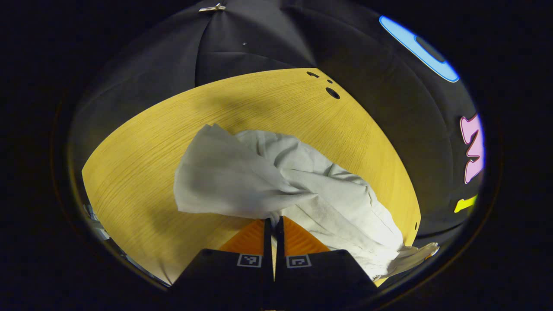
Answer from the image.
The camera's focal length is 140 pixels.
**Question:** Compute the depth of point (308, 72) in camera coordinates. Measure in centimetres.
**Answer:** 36.6 centimetres.

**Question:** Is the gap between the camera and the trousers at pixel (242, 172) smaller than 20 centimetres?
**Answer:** Yes.

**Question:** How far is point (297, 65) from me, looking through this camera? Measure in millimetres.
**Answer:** 415 millimetres.

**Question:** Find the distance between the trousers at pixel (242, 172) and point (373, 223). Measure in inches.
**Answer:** 9.3 inches.

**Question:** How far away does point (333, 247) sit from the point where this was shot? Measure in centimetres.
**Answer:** 12.8 centimetres.

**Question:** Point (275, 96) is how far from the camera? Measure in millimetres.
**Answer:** 236 millimetres.

